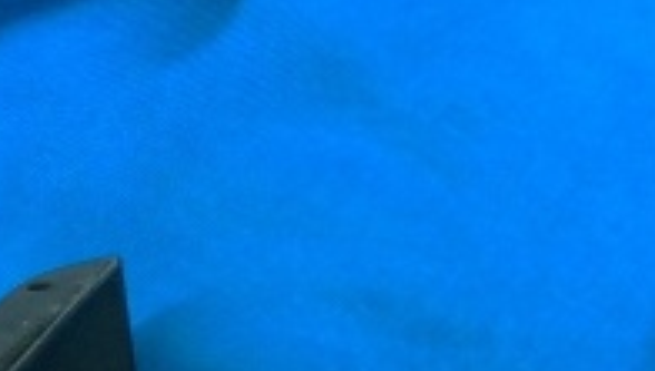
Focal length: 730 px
**Question:** Camera-to-spot at <175, 91> range? (Unit: centimeters) Tell me briefly.
**Answer:** Roughly 12.7 centimeters from the viewpoint.

**Question:** How far does the camera sit from the spot at <646, 352>? (Unit: centimeters) Tell me briefly.
**Answer:** Around 8.9 centimeters.

**Question:** Need depth of the spot at <51, 309> from the camera. (Unit: centimeters) Tell me briefly.
**Answer:** Its depth is about 7.7 centimeters.

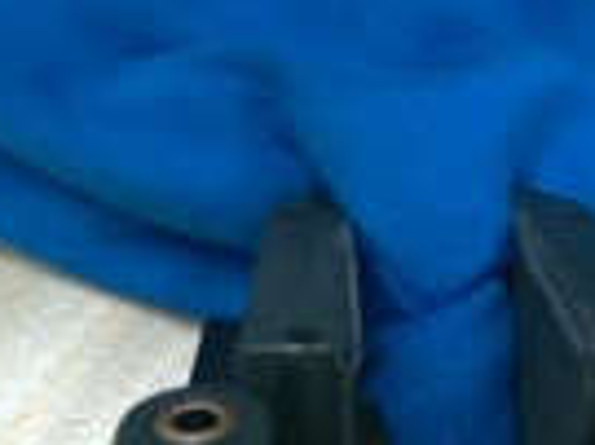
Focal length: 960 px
**Question:** Camera-to-spot at <218, 19> range? (Unit: centimeters) Tell me briefly.
**Answer:** Roughly 12.1 centimeters from the viewpoint.

**Question:** How far does the camera sit from the spot at <59, 182>? (Unit: centimeters) Tell me briefly.
**Answer:** Around 10.4 centimeters.

**Question:** Need depth of the spot at <539, 213> from the camera. (Unit: centimeters) Tell me briefly.
**Answer:** Its depth is about 9.6 centimeters.

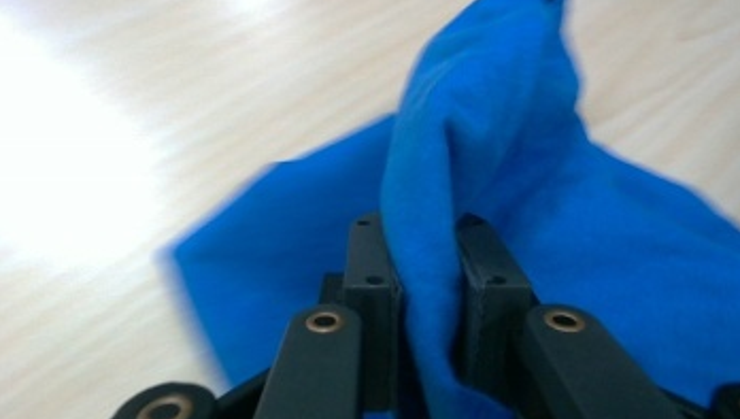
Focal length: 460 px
**Question:** Camera-to-spot at <160, 47> range? (Unit: centimeters) Tell me briefly.
**Answer:** Roughly 24.5 centimeters from the viewpoint.

**Question:** How far does the camera sit from the spot at <583, 275>? (Unit: centimeters) Tell me briefly.
**Answer:** Around 13.2 centimeters.

**Question:** Need depth of the spot at <341, 177> from the camera. (Unit: centimeters) Tell me briefly.
**Answer:** Its depth is about 16.1 centimeters.

